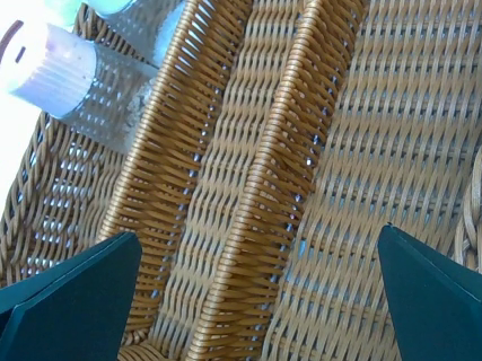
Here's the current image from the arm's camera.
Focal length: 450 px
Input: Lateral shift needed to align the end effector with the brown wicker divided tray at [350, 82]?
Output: 5.0 cm right
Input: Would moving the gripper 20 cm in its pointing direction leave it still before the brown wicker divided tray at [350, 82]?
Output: No
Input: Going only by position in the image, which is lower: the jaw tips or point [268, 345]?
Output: Point [268, 345]
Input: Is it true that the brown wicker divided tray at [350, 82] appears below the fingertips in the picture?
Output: No
